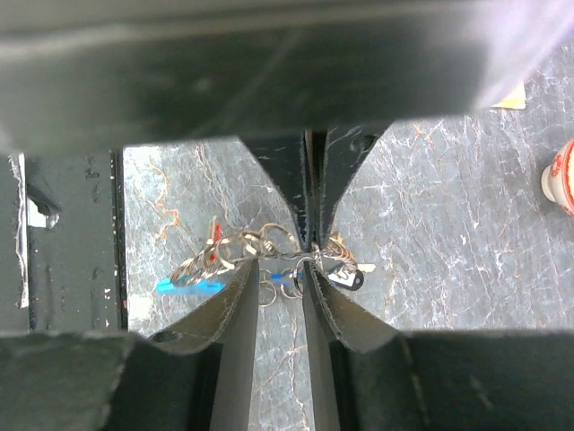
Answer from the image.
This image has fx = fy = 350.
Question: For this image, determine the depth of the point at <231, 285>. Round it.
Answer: 11 centimetres

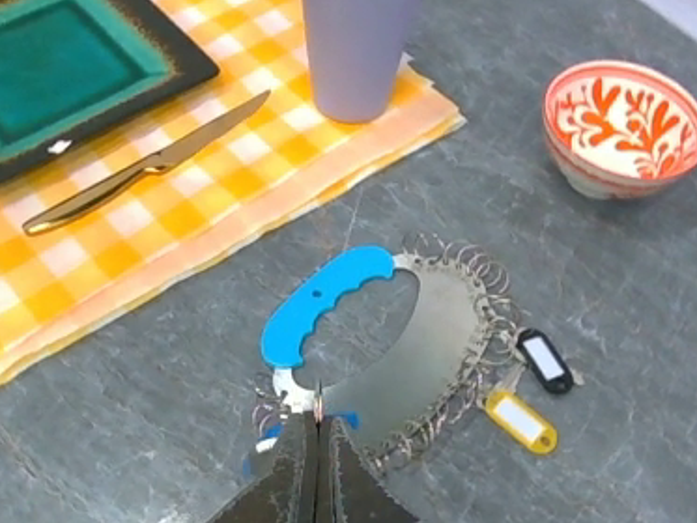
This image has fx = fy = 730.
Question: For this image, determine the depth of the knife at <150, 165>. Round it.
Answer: 54 centimetres

